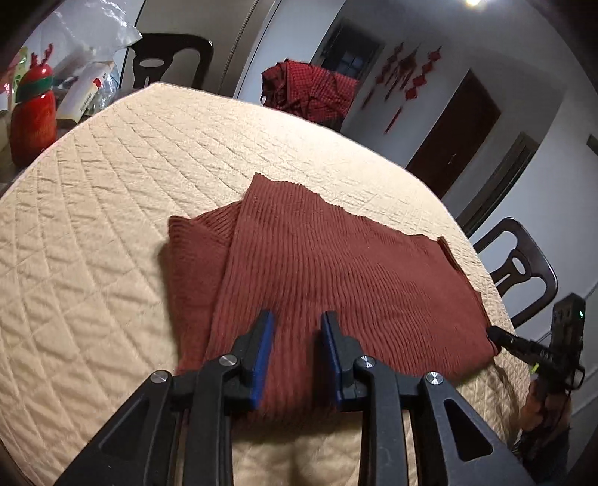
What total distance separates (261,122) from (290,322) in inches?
16.39

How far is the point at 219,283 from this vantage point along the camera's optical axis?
0.408ft

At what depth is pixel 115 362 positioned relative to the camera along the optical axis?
0.082 metres

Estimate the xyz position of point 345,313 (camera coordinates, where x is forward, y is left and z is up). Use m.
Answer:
(0.142, -0.032, -0.037)

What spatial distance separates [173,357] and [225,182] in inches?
6.96

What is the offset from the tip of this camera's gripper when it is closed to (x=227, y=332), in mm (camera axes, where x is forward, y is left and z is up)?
(-23, 34, -4)

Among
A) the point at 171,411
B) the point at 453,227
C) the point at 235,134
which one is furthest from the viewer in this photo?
the point at 453,227

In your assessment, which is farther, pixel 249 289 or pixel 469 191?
pixel 469 191

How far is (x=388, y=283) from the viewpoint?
181 mm

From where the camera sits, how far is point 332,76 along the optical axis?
2.840ft

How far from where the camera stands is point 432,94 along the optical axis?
1.701m

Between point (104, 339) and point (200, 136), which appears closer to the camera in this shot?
point (104, 339)

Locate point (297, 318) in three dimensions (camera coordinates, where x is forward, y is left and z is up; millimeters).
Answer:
(128, -1, -35)

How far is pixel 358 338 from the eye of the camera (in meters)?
0.132

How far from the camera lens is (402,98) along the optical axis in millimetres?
2069

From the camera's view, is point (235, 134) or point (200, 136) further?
point (235, 134)

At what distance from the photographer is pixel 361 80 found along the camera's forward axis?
2.729 metres

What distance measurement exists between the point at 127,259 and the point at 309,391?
13.5 cm

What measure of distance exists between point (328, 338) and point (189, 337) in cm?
6.9

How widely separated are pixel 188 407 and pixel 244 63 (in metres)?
1.155

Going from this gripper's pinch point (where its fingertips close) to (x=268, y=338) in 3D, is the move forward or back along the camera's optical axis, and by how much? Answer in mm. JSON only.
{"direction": "back", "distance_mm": 30}

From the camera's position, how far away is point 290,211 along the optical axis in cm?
19.6

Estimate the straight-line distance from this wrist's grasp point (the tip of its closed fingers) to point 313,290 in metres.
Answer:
0.022

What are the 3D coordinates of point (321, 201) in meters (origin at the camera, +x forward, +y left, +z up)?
(0.231, -0.027, 0.056)

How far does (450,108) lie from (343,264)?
2.719m

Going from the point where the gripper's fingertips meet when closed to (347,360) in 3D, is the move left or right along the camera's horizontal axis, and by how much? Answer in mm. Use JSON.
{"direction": "right", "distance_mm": 20}

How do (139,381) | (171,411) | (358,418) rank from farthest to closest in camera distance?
(358,418) > (139,381) > (171,411)
